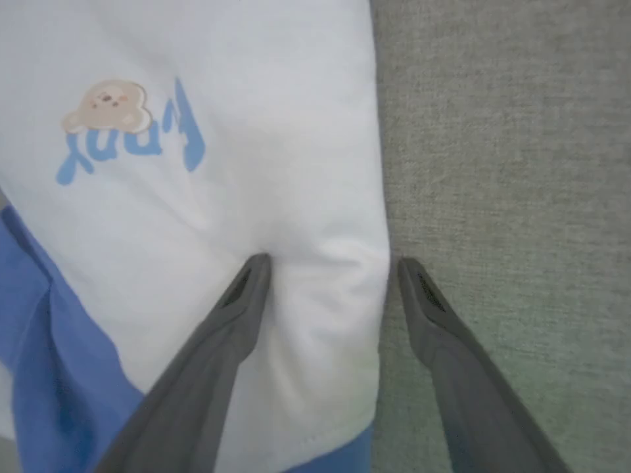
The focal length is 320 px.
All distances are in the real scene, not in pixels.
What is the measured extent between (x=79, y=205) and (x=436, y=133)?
120 millimetres

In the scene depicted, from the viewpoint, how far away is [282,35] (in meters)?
0.10

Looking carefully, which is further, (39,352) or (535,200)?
(39,352)

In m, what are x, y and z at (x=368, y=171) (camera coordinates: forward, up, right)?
(0.100, 0.020, 0.016)

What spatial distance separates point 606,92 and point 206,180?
11.6 cm

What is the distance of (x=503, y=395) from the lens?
60 millimetres

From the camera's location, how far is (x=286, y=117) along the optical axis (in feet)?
0.32

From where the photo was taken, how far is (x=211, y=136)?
0.11m

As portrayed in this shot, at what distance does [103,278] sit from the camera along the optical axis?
0.379ft

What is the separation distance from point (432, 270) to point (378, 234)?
19 millimetres

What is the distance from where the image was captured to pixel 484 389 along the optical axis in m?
0.06

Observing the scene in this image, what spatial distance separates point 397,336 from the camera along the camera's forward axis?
0.10 m

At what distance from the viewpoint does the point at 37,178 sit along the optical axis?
0.375ft

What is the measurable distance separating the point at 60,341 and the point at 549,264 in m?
0.17

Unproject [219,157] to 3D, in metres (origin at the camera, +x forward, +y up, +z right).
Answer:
(0.106, 0.026, -0.031)

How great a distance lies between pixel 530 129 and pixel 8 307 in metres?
0.19

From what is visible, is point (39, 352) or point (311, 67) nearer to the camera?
point (311, 67)

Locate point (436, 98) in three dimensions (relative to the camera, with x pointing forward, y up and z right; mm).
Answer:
(92, 40, 35)

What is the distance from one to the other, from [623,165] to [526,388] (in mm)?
64

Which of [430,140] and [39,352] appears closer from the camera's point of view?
[430,140]

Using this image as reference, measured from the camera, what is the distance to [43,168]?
0.12 meters
